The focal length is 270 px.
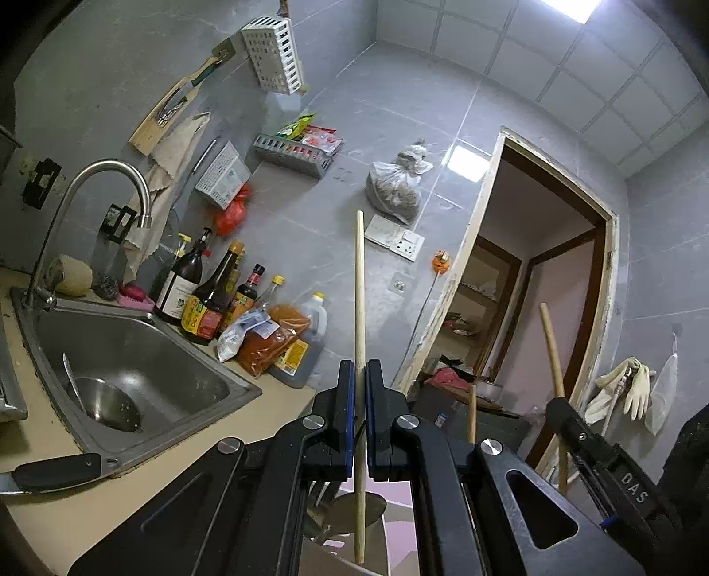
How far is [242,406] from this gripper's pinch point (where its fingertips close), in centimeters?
36.7

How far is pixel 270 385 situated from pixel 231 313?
0.790ft

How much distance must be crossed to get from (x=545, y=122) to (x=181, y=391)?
173.4cm

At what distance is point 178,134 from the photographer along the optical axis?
43.4 cm

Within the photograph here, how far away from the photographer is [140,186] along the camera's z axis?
0.885 feet

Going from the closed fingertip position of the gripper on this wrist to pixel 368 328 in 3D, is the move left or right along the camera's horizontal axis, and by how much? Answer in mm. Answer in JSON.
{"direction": "right", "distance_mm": 35}

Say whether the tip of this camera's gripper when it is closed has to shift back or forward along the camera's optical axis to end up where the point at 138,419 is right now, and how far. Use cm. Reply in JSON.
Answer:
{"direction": "forward", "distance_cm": 19.8}

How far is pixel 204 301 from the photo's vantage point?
1.844 ft

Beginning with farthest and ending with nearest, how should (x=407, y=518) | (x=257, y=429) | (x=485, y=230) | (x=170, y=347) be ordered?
1. (x=485, y=230)
2. (x=170, y=347)
3. (x=257, y=429)
4. (x=407, y=518)

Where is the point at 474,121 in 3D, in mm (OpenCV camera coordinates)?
(493, -737, 874)

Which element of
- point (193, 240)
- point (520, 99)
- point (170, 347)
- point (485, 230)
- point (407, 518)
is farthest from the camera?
point (485, 230)

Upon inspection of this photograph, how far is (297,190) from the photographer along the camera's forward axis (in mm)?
826

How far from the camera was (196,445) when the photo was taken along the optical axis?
239 mm

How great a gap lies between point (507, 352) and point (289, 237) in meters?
1.749

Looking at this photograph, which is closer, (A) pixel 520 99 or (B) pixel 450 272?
(B) pixel 450 272

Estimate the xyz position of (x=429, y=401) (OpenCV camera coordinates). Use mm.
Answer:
(400, 558, 1374)

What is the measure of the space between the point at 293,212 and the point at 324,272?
225 millimetres

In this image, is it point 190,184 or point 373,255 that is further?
point 373,255

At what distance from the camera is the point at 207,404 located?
464 millimetres

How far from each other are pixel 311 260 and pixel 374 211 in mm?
245

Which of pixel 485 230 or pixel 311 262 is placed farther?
pixel 485 230

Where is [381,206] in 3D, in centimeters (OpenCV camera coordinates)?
(7.5, -27.4, 76.9)

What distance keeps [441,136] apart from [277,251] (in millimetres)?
732

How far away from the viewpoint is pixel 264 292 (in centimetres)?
76.5

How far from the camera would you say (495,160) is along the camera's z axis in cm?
85.6

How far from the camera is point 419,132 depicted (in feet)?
2.815

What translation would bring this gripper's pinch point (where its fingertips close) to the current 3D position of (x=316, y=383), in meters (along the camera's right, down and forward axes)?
(-0.115, 0.206, 0.619)
